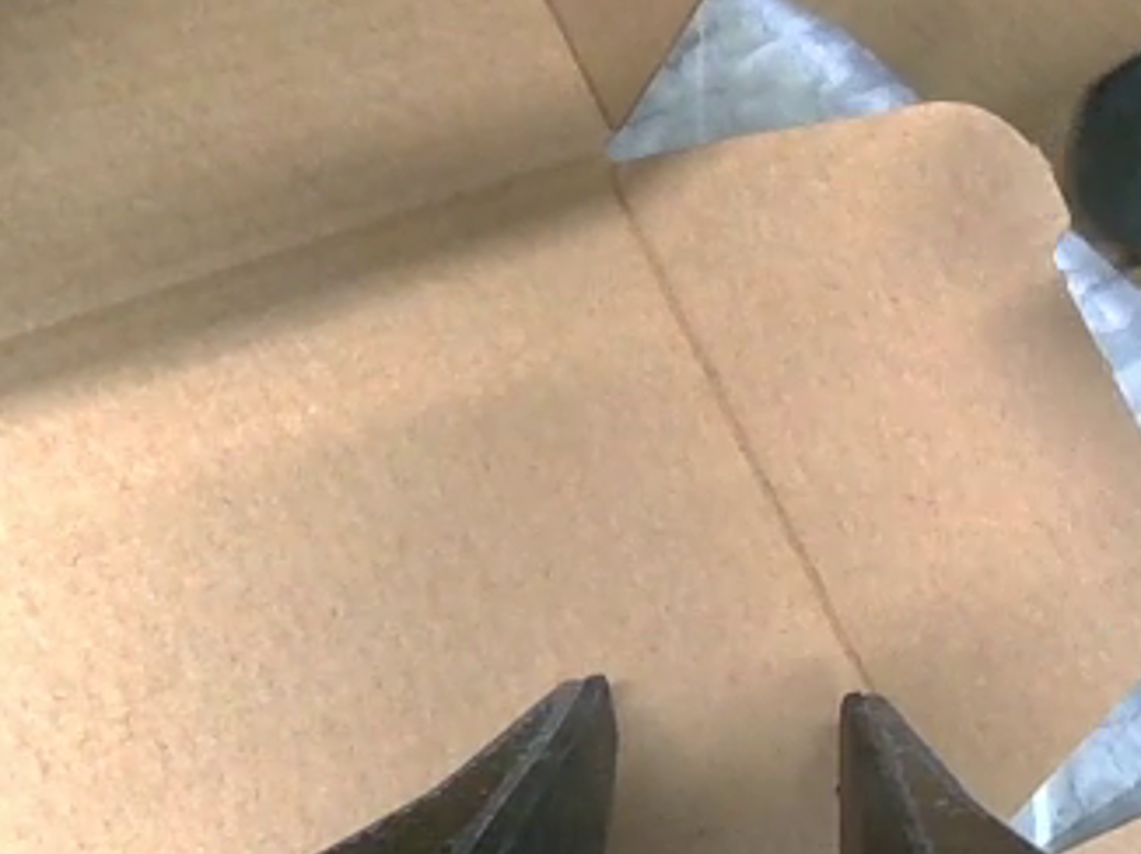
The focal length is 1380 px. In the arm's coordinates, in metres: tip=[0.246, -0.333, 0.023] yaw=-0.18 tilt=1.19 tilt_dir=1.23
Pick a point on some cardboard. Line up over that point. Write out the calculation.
Cardboard: pixel (204, 393)
Spot straight below the gripper: (690, 733)
Error right in the picture ≈ -0.056 m
Error up in the picture ≈ 0.033 m
Picture right, in the arm's axes = (cos(yaw), sin(yaw)) = (cos(-0.18), sin(-0.18)) = (0.984, -0.179)
Picture up, in the arm's axes = (-sin(yaw), cos(yaw)) = (0.179, 0.984)
Move = error right * picture right + error up * picture up = -0.056 * (0.984, -0.179) + 0.033 * (0.179, 0.984) = (-0.049, 0.042) m
New position = tip + move = (0.246, -0.333) + (-0.049, 0.042) = (0.197, -0.291) m
Length of the move = sqrt((-0.049)^2 + 0.042^2) = 0.065 m
Lined up already (within 0.02 m)? 0.065 >= 0.02, so no
